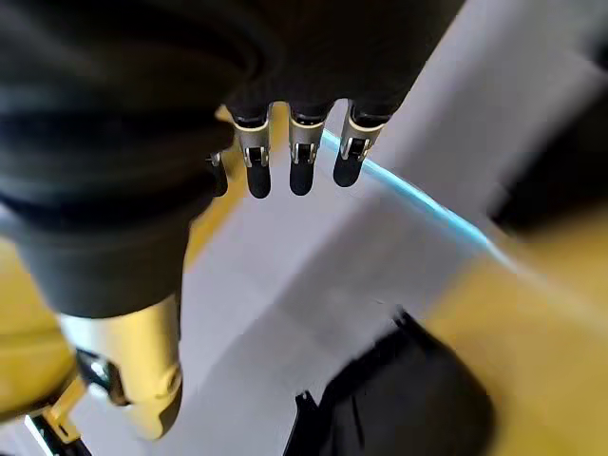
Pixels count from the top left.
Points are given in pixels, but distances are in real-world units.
How far would I have to move to get from the spot at pixel (16, 162) to the spot at pixel (162, 426) in a straight line? 3.1 inches
Which one is farther, camera-wise: the spot at pixel (288, 370) or the spot at pixel (16, 162)? the spot at pixel (288, 370)
Say the depth of the spot at pixel (162, 426). 3.5 inches
How far back from the lens is the spot at pixel (330, 323)? 27.6 inches
am i right that the spot at pixel (470, 214) is further from camera than the spot at pixel (199, 341)
Write 1 for yes and 0 for no. 0
What depth would a depth sensor at the camera report for the spot at pixel (370, 86)? 3.2 inches
Compute the norm of the vector from the spot at pixel (199, 341) to the spot at pixel (330, 323). 13.4 inches
How far do you reckon the spot at pixel (470, 214) is from the spot at pixel (370, 86)? 25.6 inches
